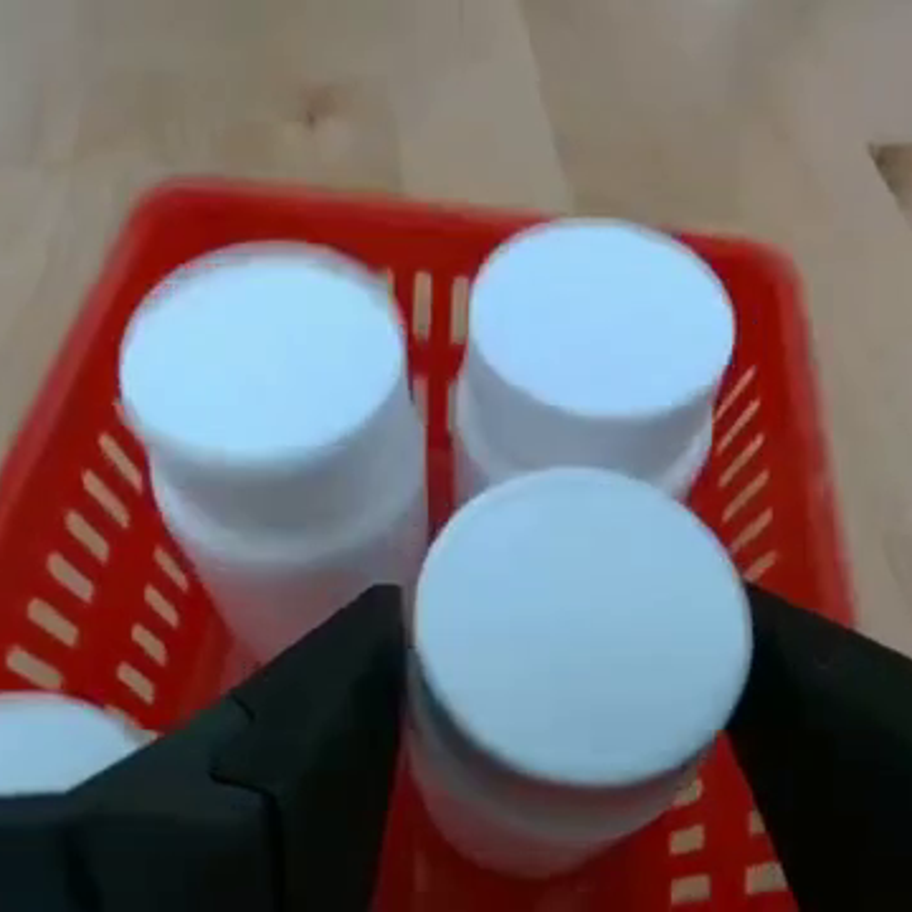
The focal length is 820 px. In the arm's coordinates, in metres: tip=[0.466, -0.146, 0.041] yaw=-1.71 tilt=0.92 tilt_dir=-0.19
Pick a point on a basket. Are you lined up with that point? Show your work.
Basket: pixel (72, 609)
Where the gripper would land, going straight down: (551, 606)
Error right in the image ≈ -0.069 m
Error up in the image ≈ 0.003 m
Image right, in the arm's axes = (cos(yaw), sin(yaw)) = (cos(-1.71), sin(-1.71)) = (-0.139, -0.990)
Image up, in the arm's axes = (-sin(yaw), cos(yaw)) = (0.990, -0.139)
Move = error right × image right + error up × image up = -0.069 × (-0.139, -0.990) + 0.003 × (0.990, -0.139) = (0.013, 0.068) m
Goal = tip + move = (0.466, -0.146) + (0.013, 0.068) = (0.479, -0.078) m
Length of the move = √(0.013² + 0.068²) = 0.069 m
Lined up (within 0.02 m)? 0.069 ≥ 0.02, so no
